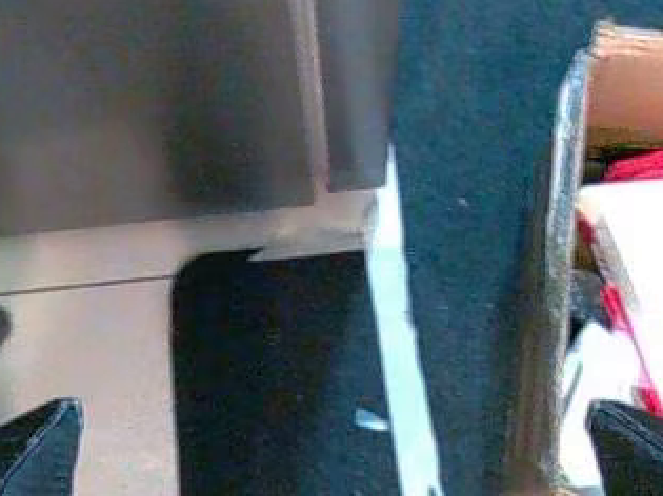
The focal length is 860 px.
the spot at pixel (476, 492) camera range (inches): 27
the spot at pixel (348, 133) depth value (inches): 25
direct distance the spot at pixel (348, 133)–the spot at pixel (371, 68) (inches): 4
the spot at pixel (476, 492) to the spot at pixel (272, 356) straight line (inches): 8
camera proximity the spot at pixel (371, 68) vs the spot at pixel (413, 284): spot at pixel (371, 68)
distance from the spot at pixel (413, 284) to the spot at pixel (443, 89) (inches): 7
